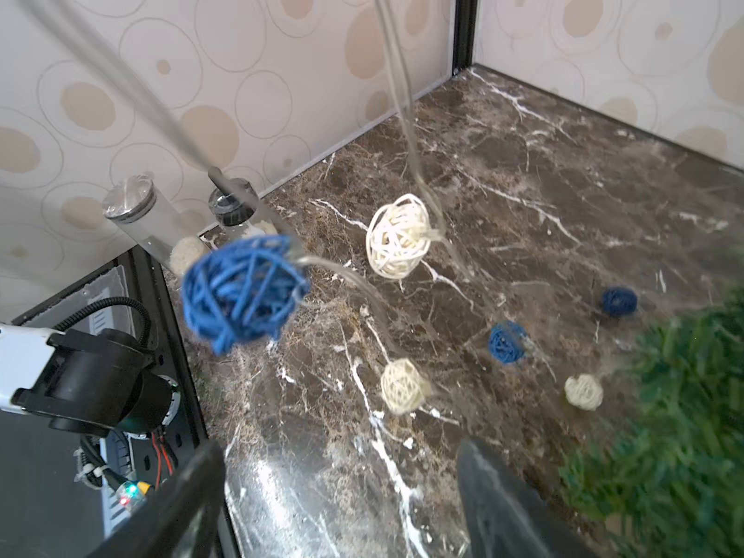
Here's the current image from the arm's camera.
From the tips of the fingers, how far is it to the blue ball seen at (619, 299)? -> 0.386m.
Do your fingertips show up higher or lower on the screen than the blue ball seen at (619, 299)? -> Lower.
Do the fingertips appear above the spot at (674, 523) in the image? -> Yes.
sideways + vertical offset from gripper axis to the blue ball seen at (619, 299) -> Right by 0.298m and down by 0.082m.
